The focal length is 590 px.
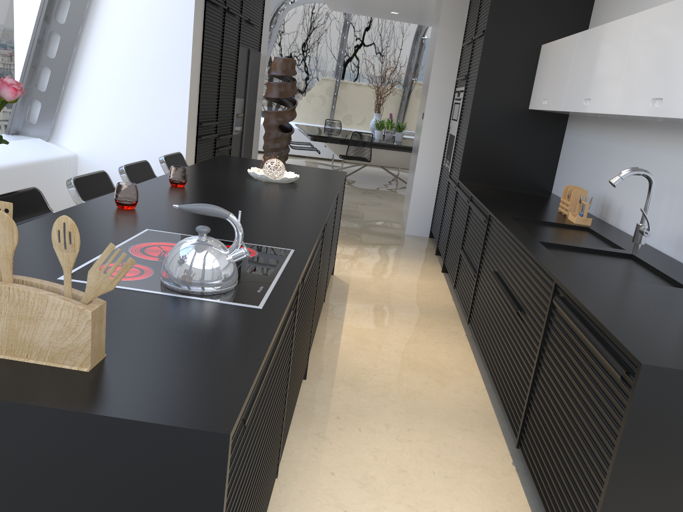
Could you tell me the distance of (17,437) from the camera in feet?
3.39

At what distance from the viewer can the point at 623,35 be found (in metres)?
3.18

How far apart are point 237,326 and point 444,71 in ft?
17.9

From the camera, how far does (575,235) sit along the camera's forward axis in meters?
3.38

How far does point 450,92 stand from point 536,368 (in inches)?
178

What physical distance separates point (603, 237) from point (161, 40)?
12.5 feet

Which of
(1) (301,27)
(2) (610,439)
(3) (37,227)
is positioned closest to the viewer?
(2) (610,439)

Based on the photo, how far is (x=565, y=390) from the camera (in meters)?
2.07

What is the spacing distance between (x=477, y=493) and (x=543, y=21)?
12.9 ft

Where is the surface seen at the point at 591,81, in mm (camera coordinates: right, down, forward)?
(1513, -1057, 3584)

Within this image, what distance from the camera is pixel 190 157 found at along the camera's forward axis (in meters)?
5.31

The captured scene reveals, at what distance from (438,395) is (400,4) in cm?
771

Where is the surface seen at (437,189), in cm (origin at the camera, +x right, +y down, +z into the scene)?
(107, -75, 661)

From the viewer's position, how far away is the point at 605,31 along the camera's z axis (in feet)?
11.4

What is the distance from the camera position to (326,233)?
3087mm

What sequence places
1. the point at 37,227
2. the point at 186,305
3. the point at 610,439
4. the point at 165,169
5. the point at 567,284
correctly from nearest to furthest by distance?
1. the point at 186,305
2. the point at 610,439
3. the point at 37,227
4. the point at 567,284
5. the point at 165,169

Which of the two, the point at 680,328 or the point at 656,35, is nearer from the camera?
the point at 680,328

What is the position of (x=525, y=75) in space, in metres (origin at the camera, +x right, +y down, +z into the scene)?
(1.53, -1.50, 4.91)

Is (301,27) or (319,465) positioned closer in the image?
(319,465)

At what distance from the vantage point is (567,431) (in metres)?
2.02

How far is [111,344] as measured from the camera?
1271 mm

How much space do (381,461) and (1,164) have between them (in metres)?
3.53
